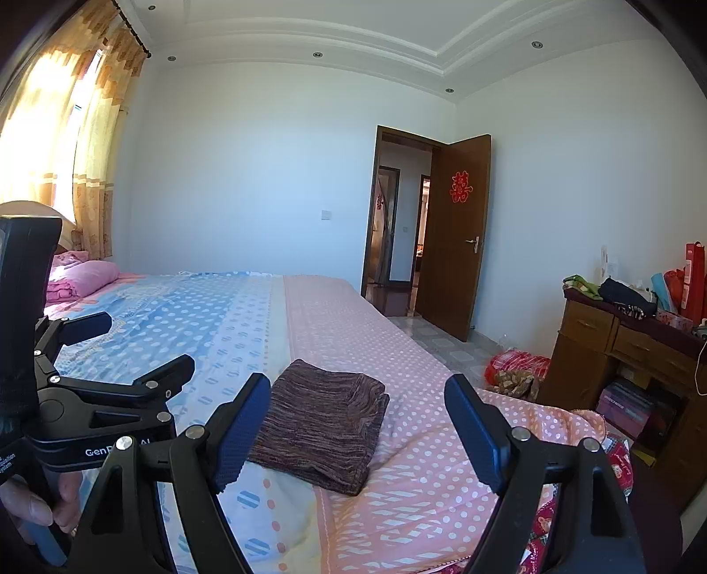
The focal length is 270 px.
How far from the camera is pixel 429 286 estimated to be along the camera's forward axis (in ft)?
10.020

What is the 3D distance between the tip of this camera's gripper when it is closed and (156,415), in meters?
0.108

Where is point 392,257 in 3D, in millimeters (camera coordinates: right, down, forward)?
(615, -782, 4470)

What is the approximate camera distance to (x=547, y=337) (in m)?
1.642

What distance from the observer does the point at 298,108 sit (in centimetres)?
210.0

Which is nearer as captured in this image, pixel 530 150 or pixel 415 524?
pixel 415 524

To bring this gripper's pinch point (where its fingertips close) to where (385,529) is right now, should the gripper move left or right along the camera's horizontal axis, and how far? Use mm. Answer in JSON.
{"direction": "right", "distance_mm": 33}

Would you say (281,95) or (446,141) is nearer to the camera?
(281,95)

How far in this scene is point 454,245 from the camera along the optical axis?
259.3 cm

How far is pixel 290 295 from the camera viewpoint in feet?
4.146

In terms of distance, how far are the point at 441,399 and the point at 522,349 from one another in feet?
5.836

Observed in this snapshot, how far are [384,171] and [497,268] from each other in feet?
8.964

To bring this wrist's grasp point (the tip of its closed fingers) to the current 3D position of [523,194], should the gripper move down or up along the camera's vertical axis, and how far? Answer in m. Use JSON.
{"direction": "up", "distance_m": 0.945}

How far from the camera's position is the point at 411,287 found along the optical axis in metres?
4.665

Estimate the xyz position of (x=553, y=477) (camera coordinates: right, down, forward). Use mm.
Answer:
(73, 64, 64)

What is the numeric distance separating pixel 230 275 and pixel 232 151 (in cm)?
139.8

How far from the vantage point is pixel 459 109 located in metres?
2.415

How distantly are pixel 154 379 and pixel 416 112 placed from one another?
3.279 meters

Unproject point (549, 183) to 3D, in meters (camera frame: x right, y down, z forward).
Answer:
(1.471, -0.922, 1.524)

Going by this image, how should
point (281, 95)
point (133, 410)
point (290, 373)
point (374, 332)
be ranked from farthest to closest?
point (281, 95) > point (374, 332) > point (290, 373) > point (133, 410)

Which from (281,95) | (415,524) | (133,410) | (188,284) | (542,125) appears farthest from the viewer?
(281,95)

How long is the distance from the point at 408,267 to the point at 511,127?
3056 millimetres

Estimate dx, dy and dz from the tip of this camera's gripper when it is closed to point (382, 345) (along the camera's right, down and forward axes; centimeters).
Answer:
(8.1, 8.8, 68.5)

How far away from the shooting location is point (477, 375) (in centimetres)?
189.3

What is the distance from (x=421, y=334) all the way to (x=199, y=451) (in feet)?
8.940

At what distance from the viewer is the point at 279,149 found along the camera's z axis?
219.4 cm

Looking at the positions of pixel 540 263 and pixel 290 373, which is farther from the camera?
pixel 540 263
